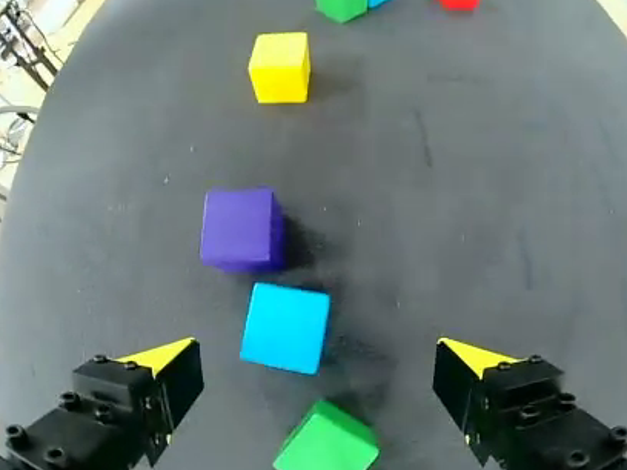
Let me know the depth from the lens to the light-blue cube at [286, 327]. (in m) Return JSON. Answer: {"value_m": 0.118}
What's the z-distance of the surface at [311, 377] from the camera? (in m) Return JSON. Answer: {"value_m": 0.139}
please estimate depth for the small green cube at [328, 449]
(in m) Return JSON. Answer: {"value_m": 0.102}
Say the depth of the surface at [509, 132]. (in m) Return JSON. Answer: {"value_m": 0.170}
